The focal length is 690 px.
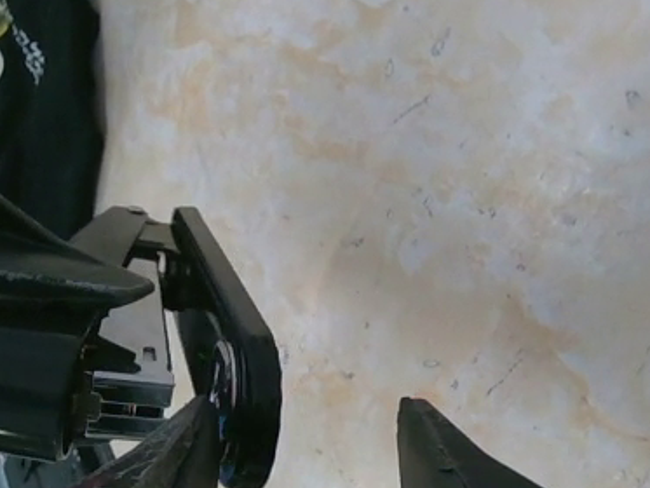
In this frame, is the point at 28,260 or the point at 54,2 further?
the point at 54,2

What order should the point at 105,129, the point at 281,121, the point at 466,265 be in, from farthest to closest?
the point at 105,129 > the point at 281,121 > the point at 466,265

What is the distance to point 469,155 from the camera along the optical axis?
0.792 ft

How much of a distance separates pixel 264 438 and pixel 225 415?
1.0 centimetres

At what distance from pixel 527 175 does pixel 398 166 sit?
0.186ft

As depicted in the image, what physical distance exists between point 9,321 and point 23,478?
0.45 m

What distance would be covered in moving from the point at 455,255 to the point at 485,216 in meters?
0.02

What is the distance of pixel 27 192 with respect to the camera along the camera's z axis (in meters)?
0.50

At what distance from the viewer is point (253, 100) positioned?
34.1 centimetres

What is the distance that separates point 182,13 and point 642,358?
1.034 ft

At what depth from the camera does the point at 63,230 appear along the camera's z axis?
46.7 cm

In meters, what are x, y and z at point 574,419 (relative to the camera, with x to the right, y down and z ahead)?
(0.076, 0.053, 0.201)

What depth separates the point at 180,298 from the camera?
0.19 metres

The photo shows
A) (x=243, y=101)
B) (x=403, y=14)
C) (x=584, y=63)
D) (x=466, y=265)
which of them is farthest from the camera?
(x=243, y=101)

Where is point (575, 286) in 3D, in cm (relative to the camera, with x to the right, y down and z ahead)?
(7.6, 1.3, 20.6)

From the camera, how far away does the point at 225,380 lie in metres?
0.14

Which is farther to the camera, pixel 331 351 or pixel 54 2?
pixel 54 2

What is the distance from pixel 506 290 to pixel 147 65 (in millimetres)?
289

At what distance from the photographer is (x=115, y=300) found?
149mm

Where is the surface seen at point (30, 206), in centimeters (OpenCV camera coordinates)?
(-21.1, -2.6, 49.6)

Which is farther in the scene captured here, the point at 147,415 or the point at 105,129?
the point at 105,129

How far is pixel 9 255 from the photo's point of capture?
15.3 centimetres

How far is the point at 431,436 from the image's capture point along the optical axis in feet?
0.37
